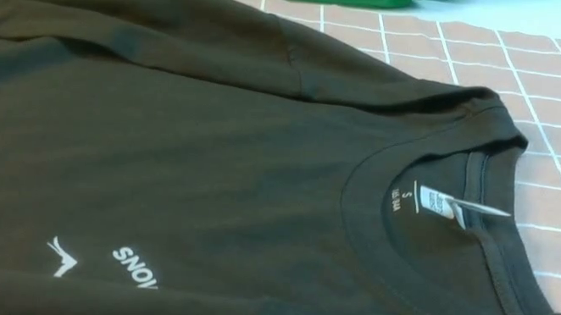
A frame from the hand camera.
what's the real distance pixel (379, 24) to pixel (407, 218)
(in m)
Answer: 0.267
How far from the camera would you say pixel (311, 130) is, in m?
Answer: 0.469
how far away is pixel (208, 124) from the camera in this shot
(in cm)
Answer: 46.0
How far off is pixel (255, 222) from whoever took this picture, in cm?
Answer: 38.8
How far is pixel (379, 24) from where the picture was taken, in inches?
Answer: 24.9
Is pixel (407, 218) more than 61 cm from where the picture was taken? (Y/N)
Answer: N
